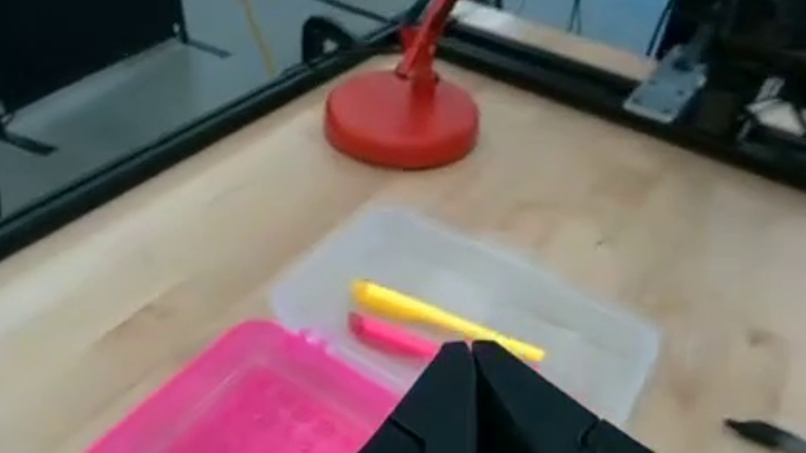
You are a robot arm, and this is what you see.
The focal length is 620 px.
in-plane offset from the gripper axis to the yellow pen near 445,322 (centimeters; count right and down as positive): (1.4, 12.7)
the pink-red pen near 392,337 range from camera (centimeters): 39.7
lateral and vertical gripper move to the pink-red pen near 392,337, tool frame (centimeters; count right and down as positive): (-2.1, 13.1)
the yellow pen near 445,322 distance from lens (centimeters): 40.9
